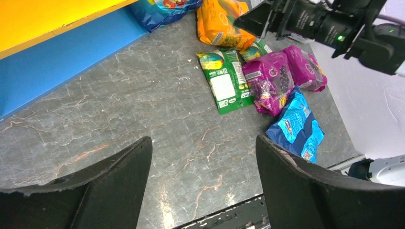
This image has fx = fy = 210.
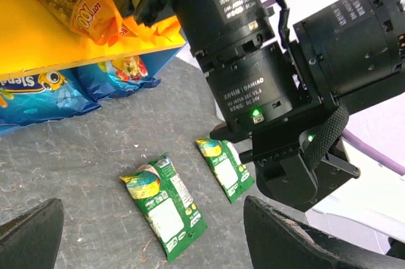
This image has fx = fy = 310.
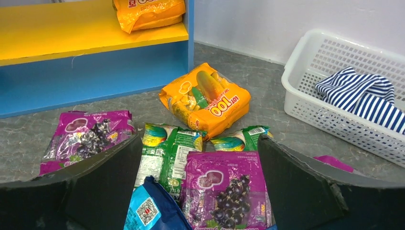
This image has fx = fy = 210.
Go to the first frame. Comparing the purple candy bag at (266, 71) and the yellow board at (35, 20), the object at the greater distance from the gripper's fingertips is the purple candy bag.
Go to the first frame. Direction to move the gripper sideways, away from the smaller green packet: left.
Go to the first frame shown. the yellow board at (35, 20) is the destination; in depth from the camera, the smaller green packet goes closer
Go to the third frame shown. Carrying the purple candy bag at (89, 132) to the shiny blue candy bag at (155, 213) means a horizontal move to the right in the frame.
